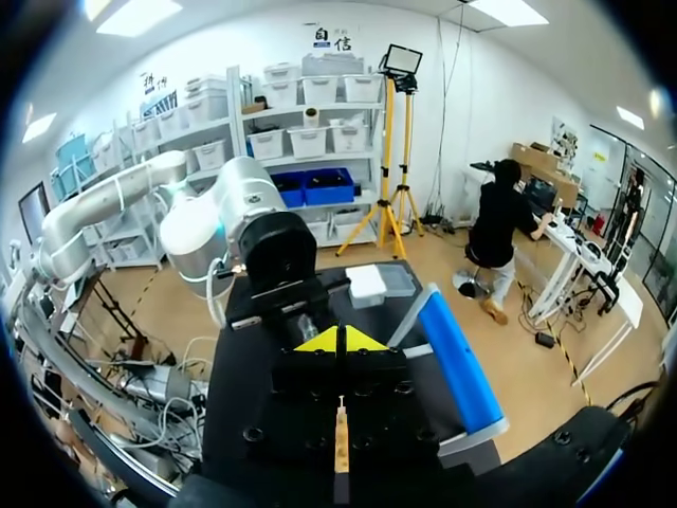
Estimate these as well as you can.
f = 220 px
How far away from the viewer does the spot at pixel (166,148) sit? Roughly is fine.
171cm, roughly.
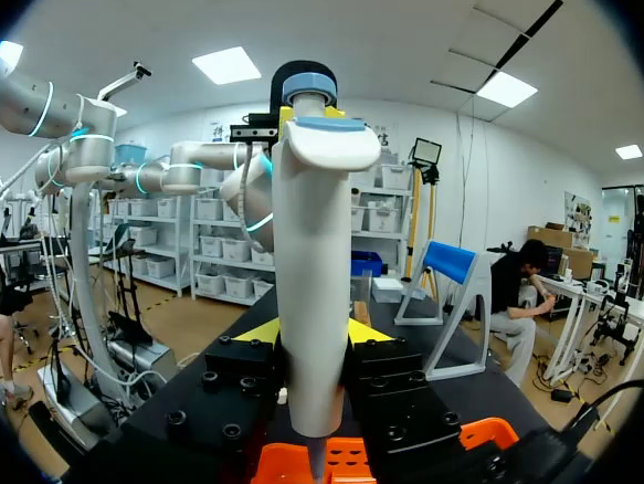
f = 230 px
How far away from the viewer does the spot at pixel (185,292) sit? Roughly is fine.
264cm, roughly.
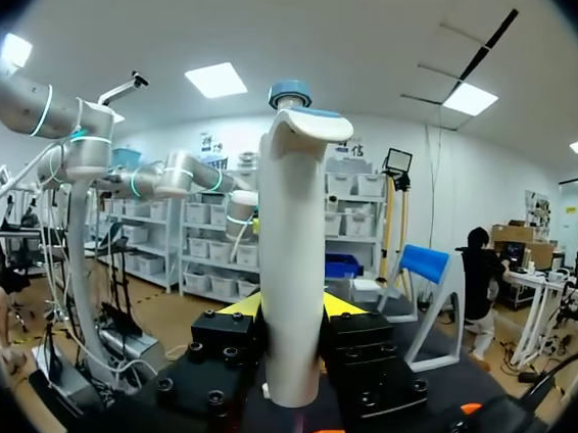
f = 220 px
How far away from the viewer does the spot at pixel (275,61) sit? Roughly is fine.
176cm, roughly.
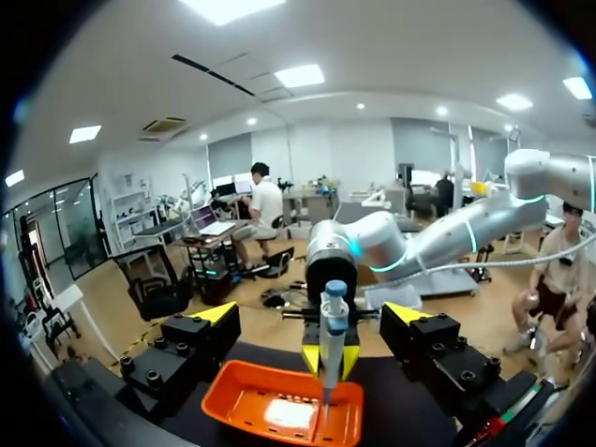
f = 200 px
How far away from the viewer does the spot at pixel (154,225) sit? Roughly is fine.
383cm, roughly.
